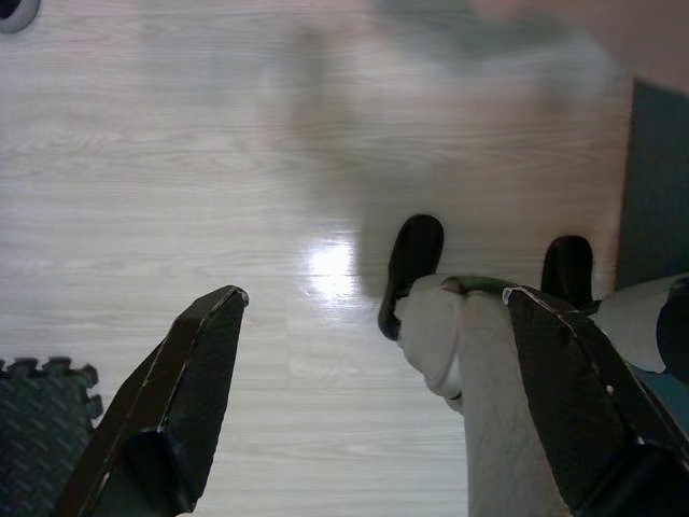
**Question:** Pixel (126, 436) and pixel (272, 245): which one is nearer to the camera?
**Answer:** pixel (126, 436)

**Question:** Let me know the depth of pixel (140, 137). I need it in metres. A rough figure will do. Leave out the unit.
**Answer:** 0.58

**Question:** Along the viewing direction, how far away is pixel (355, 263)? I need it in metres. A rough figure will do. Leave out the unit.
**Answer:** 0.62

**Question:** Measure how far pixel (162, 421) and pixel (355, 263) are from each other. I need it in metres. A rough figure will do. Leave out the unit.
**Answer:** 0.56

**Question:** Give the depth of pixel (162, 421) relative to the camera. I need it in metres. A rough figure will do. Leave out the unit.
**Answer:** 0.07

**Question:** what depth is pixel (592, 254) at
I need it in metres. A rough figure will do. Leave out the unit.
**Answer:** 0.62

